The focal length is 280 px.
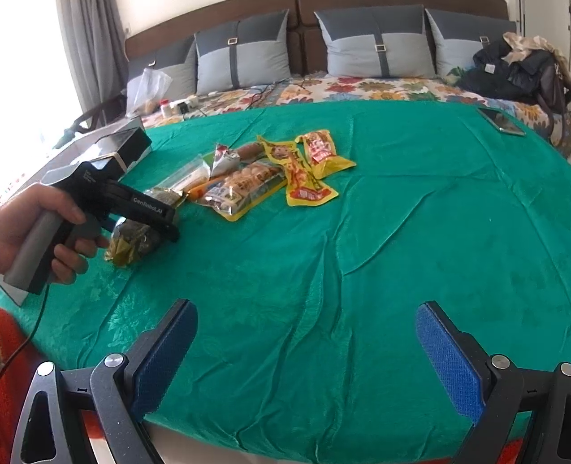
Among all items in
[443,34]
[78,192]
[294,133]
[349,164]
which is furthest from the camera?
[443,34]

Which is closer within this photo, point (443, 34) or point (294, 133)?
point (294, 133)

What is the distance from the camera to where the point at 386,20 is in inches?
40.62

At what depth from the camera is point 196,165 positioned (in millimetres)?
429

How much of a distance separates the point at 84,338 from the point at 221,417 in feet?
0.618

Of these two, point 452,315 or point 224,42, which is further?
point 224,42

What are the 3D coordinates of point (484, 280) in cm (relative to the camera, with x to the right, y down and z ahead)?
(18.4, 4.7, 20.7)

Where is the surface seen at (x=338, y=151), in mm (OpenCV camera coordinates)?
(87, -134, 439)

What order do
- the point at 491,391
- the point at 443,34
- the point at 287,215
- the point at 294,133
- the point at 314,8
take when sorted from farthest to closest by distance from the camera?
the point at 314,8 → the point at 443,34 → the point at 294,133 → the point at 287,215 → the point at 491,391

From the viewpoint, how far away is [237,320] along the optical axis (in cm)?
23.2

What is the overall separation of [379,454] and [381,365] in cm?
6.9

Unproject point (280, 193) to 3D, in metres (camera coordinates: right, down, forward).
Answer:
(-0.006, -0.051, 0.368)

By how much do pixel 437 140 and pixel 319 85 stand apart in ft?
2.852

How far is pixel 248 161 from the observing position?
1.447 feet

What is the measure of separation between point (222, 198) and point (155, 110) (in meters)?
1.464

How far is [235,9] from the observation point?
123.2cm

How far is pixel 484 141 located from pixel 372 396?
48.9cm

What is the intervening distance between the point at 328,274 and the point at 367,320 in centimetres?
6.1

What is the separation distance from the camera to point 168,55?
136.0 centimetres

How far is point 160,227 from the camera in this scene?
0.951ft

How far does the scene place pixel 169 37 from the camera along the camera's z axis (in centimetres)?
138.0

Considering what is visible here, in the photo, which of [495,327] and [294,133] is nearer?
[495,327]

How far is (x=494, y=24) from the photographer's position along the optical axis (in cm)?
84.2
